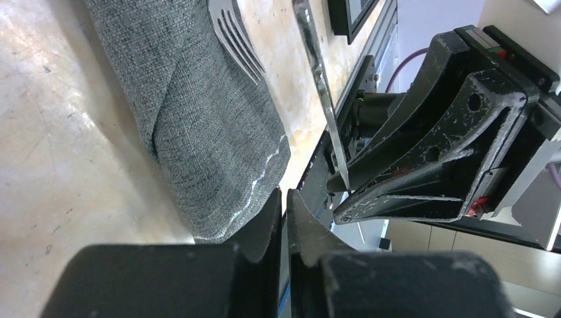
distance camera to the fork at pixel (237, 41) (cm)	15.5
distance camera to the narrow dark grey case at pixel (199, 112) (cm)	12.1
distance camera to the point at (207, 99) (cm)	12.5
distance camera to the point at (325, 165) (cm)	33.6
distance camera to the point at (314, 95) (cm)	28.9
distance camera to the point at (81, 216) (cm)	11.3
